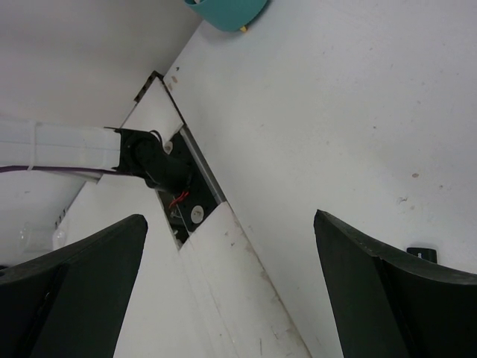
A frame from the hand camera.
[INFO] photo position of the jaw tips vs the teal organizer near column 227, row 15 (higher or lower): lower
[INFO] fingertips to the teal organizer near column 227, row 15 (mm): 431
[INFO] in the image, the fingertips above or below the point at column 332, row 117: below
